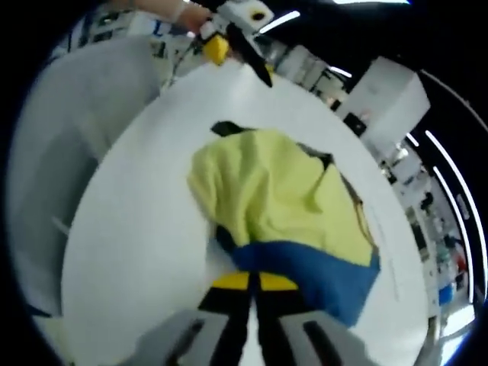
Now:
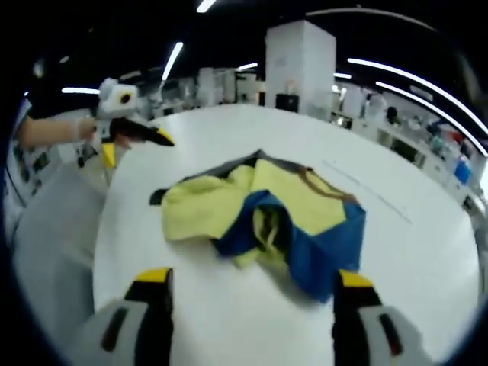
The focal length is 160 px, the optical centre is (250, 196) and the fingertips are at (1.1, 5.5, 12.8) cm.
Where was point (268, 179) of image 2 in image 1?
[332, 187]
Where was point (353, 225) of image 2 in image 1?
[369, 274]
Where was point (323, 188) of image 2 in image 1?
[364, 227]
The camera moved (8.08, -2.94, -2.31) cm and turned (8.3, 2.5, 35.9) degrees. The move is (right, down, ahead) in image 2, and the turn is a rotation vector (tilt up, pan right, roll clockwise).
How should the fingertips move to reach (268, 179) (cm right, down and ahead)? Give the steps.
Same point in image 1: (332, 187)
Lens distortion: too large to triangulate
Depth by eye ≈ 30.4 cm
Right of the camera = (x - centre x) × depth / focal length = (268 - 250) × 30.4 / 160 = 3.4 cm
Down from the camera = (y - centre y) × depth / focal length = (179 - 196) × 30.4 / 160 = -3.2 cm
From the fingertips = (right, down, depth) - fingertips = (3.4, -3.2, 30.4) - (1.1, 5.5, 12.8) = (2.3, -8.7, 17.6) cm
Between the fingers? no
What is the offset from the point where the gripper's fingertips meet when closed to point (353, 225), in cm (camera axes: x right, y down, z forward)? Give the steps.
Same point in image 1: (369, 274)
Lens distortion: too large to triangulate
Depth by eye ≈ 21.9 cm
Right of the camera ≈ 16.6 cm
Down from the camera ≈ 4.7 cm
From the fingertips = (right, down, depth) - fingertips = (16.6, 4.7, 21.9) - (1.1, 5.5, 12.8) = (15.5, -0.8, 9.1) cm
Between the fingers? no
